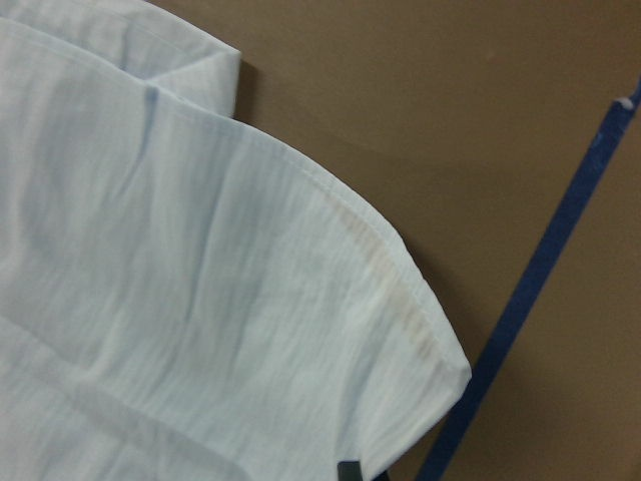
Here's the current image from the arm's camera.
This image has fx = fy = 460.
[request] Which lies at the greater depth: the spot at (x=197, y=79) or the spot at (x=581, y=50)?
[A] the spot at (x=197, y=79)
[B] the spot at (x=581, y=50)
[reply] [A]
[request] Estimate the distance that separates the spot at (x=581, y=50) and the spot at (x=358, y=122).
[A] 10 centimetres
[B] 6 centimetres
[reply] [A]
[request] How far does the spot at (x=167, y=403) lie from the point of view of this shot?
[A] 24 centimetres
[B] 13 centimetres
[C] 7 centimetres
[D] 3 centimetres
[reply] [A]
